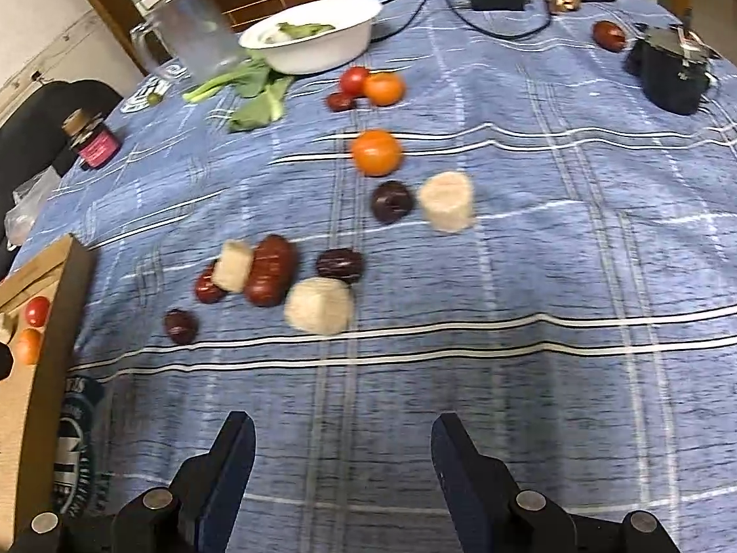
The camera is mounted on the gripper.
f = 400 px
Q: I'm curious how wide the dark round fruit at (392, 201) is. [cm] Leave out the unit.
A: 2.5
